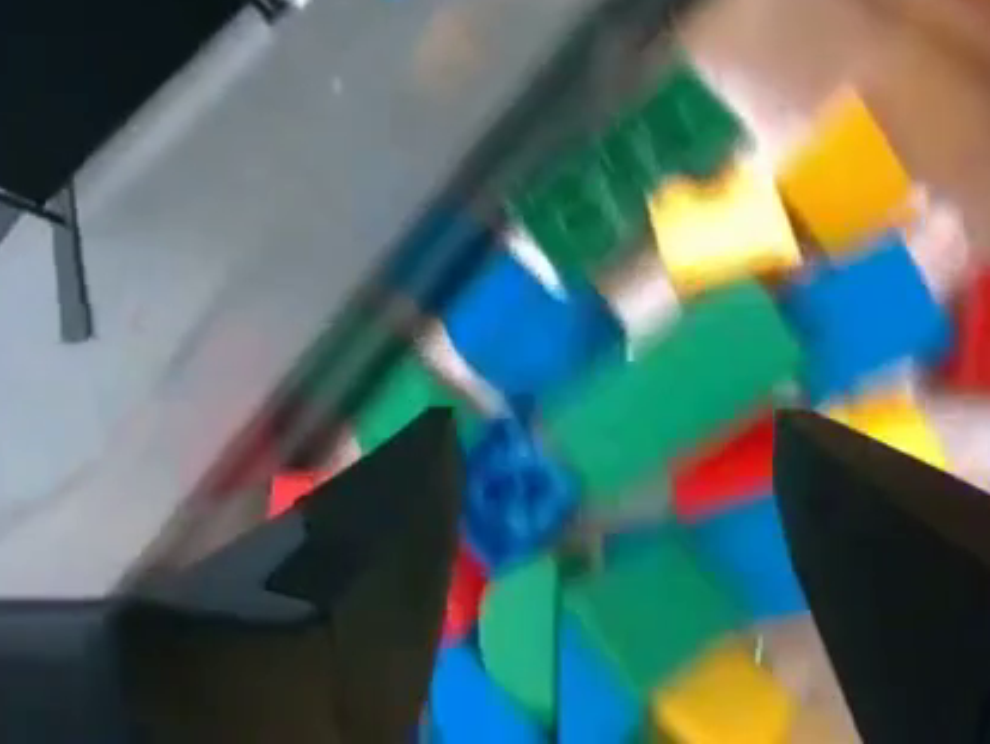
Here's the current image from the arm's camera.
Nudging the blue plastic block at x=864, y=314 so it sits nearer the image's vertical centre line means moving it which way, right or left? Left
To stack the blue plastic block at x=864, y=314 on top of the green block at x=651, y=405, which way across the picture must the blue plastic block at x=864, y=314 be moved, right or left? Left
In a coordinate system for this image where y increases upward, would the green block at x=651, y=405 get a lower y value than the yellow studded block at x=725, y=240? Yes
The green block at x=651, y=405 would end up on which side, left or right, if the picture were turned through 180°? Left
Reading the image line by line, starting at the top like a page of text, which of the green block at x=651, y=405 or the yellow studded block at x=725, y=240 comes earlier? The yellow studded block
